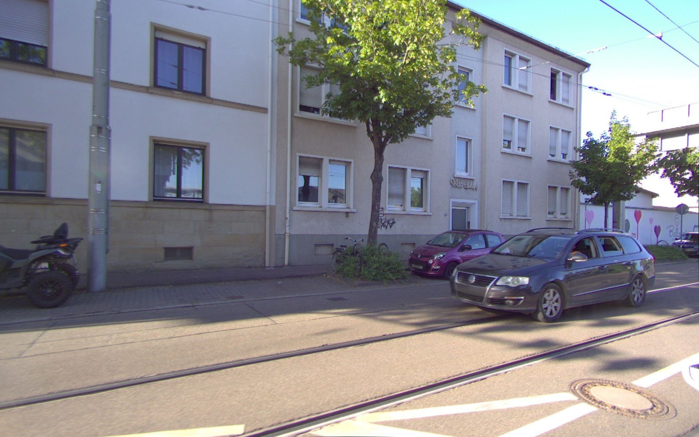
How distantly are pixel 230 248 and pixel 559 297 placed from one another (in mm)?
8870

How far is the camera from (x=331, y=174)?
15.8m

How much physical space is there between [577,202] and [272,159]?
18.5 meters

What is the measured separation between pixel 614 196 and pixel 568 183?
4.25 metres

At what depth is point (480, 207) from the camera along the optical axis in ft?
56.1

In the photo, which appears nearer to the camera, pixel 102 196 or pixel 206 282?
pixel 102 196

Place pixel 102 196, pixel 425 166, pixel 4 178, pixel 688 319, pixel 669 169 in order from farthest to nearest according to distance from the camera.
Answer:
pixel 669 169 → pixel 425 166 → pixel 4 178 → pixel 102 196 → pixel 688 319

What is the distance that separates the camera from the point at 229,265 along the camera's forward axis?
36.5 feet

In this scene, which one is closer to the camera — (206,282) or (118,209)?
(206,282)

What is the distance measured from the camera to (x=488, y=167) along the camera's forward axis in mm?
17155

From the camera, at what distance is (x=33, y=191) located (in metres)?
9.01

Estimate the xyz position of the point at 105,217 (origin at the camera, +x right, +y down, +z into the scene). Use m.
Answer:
(-5.49, -0.08, 7.97)

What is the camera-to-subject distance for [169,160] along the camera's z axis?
10806mm

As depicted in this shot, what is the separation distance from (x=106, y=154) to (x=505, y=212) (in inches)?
660

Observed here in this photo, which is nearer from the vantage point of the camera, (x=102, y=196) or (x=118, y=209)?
(x=102, y=196)

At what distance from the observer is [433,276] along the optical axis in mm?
10982

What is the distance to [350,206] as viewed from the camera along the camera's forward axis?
43.6ft

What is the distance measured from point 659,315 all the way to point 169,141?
1206 centimetres

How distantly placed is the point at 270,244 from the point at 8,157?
269 inches

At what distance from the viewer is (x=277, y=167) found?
1189 cm

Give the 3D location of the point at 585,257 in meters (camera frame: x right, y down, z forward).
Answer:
(4.22, 0.63, 6.49)

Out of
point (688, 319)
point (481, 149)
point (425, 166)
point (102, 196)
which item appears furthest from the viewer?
point (481, 149)

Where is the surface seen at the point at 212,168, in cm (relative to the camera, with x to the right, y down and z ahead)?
(-422, -153, 1084)
